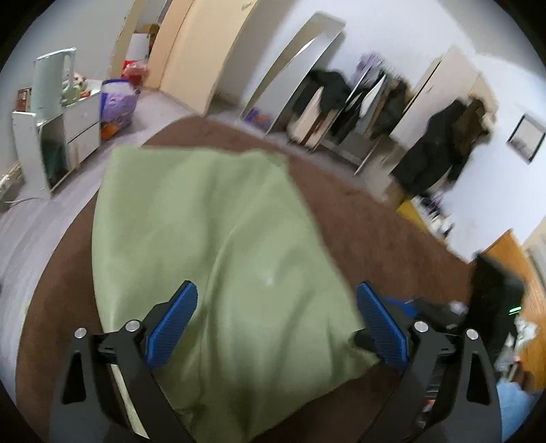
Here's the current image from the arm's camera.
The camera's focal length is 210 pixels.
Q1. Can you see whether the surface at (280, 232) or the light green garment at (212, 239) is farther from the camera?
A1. the surface at (280, 232)

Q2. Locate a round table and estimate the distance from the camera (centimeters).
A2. not in this picture

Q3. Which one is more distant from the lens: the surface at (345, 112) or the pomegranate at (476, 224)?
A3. not in the image

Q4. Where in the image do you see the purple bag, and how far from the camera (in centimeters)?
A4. (118, 102), 70.8 cm

